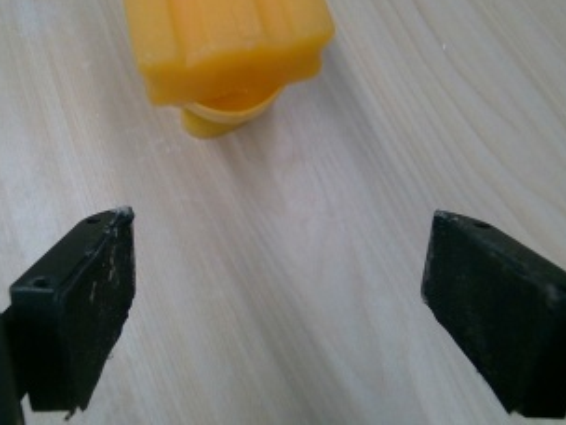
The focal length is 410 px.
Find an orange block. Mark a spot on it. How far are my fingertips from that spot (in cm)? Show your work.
Where the fingertips would meet: at (271, 224), depth ≈ 11.2 cm
Orange block: at (224, 38), depth ≈ 13.8 cm
Ahead = object depth − fingertip depth = 13.8 − 11.2 = 2.6 cm
Right of the fingertips ≈ -1.4 cm
Down from the fingertips ≈ -6.2 cm
Total distance = √(ahead² + right² + down²) = √(2.6² + (-1.4)² + (-6.2)²) = 6.9 cm
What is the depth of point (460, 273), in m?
0.084
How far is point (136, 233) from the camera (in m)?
0.206
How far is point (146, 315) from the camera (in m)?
0.195
